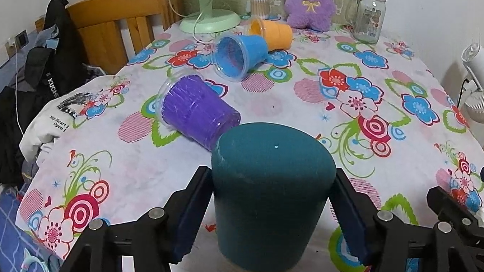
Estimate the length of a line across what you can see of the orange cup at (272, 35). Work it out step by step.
Actual size ≈ 9.1 cm
Endpoints: (248, 30), (292, 40)
Size in pixels = √((292 - 248)² + (40 - 30)²) = 45 px
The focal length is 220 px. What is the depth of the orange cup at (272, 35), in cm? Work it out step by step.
Depth = focal length · actual size / size in pixels = 220 · 9.1 / 45 = 44.5 cm
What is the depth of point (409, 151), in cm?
25.3
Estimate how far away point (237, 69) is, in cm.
36.8
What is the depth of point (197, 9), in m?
0.64
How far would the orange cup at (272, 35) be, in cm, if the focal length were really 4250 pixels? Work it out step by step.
Depth = focal length · actual size / size in pixels = 4250 · 9.1 / 45 = 859.4 cm
